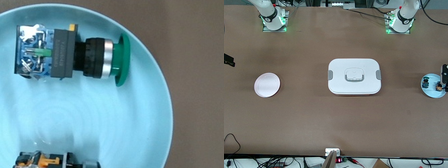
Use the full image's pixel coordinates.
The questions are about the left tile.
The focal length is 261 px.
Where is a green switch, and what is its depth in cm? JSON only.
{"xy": [70, 55], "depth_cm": 17.6}
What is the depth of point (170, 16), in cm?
20.8
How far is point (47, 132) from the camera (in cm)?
21.4
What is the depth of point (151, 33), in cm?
20.9
